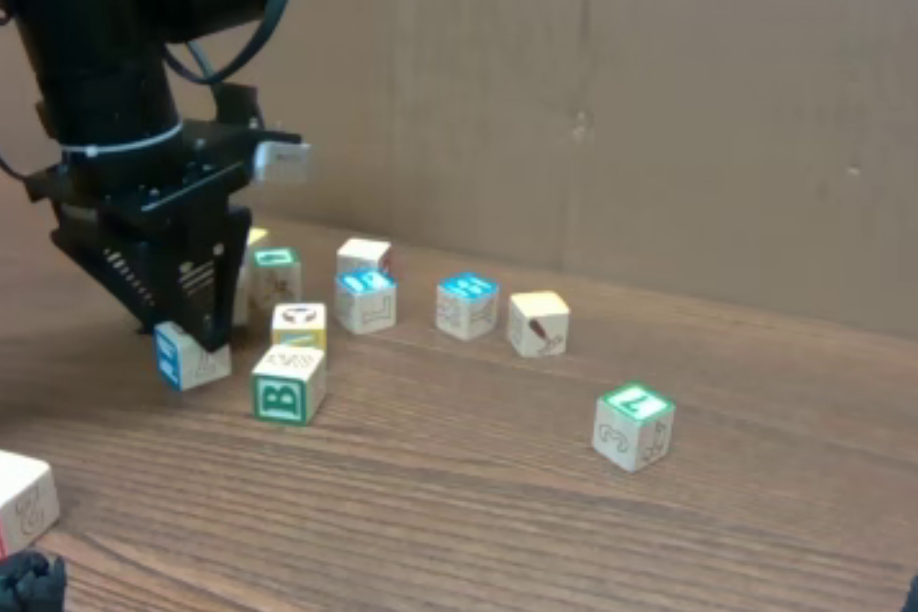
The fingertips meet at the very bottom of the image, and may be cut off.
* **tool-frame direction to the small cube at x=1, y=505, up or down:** Down.
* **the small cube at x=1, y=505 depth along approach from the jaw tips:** 0.193 m.
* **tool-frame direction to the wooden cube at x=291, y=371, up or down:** Down.
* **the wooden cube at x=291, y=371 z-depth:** 0.436 m.
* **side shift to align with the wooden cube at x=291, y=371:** 0.113 m to the left.
